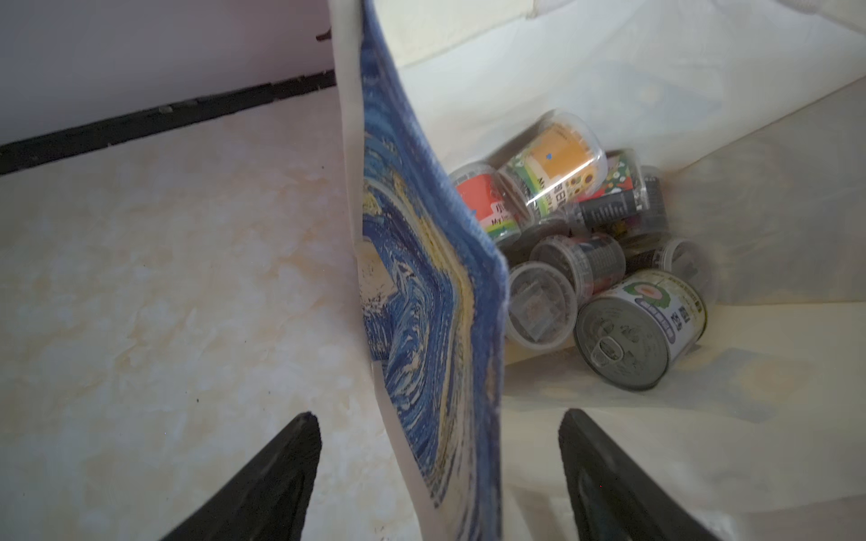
Does the extended centerline of the gripper come within 50 millimetres of the orange-labelled jar at 552,160? True or false?
Answer:
false
Side offset from my fingertips to the metal can at 640,328? Give it in millimetres. Leave out the unit. Positive means left.
Answer:
-160
How much does the wrist need to advance for the fingertips to be even with the orange-labelled jar at 552,160? Give it in millimetres. Leave out the unit.
Answer:
172
